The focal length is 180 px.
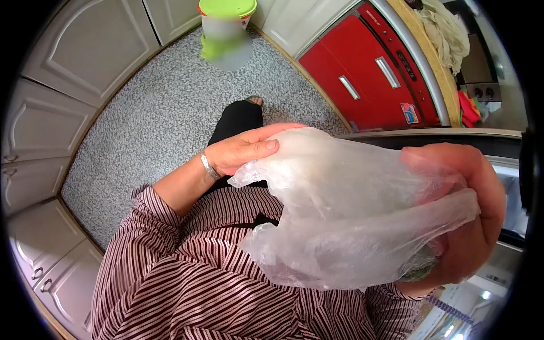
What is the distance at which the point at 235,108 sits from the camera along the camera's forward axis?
46.5 centimetres

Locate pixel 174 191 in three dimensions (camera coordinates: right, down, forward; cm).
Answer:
(-16.1, 3.6, 27.2)

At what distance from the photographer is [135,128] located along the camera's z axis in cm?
71.5

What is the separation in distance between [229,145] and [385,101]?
751 mm

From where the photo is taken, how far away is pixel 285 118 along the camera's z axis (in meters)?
0.94

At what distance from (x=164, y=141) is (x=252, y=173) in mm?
758

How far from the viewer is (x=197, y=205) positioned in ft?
1.19

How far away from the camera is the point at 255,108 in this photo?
50.8 cm

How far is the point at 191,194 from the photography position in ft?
0.94

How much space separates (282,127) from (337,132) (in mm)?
883

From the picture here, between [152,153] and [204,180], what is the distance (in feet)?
2.23

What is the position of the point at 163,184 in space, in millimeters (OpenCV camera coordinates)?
(-186, 23, 271)

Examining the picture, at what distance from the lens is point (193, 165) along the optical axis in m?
0.28

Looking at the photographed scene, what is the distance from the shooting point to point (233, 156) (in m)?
0.26

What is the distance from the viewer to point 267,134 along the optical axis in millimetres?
277

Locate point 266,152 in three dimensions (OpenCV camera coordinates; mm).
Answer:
(-1, -25, 235)
